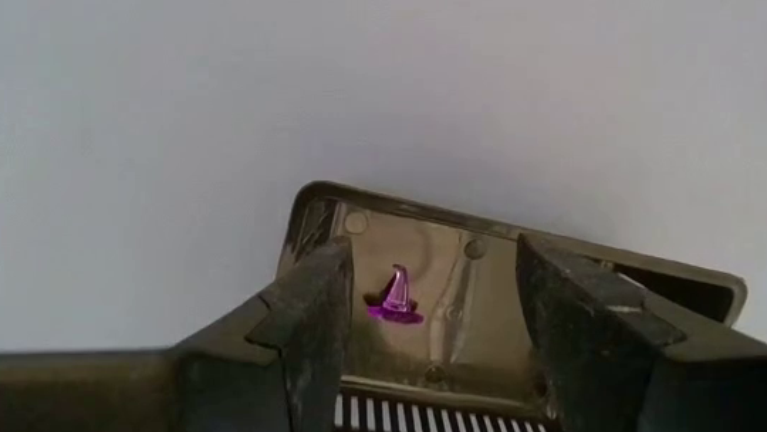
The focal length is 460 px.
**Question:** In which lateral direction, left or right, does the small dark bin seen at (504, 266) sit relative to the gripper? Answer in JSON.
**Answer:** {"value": "right"}

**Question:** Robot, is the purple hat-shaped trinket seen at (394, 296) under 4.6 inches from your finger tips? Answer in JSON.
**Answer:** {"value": true}

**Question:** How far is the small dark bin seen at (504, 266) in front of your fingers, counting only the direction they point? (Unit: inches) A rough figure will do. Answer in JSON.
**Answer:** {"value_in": 3}

